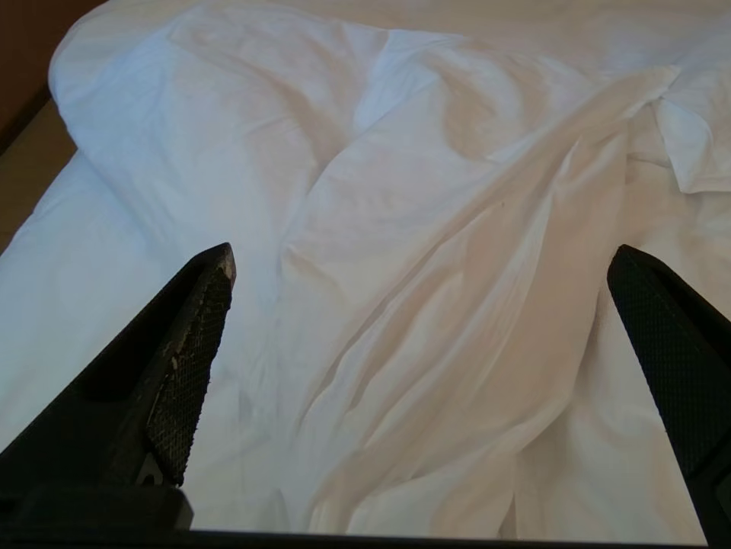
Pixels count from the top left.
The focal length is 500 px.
Depth of point 110,313 from the viewer, in inches? Write numbers in words. seventeen inches
Depth of point 419,331 from the viewer, in inches? Write numbers in words. eleven inches
Depth of point 308,401 from the viewer, in inches? Write numbers in words. eleven inches
Depth of point 572,456 from the viewer, in inches? Write numbers in words. eleven inches
Depth of point 186,306 from the viewer, in inches? Write numbers in words. four inches
Depth of point 173,216 from the viewer, in inches? Write numbers in words. seventeen inches
Find the distance between point 422,165 and the camera. (Unit: inches) Write numbers in words. fifteen inches
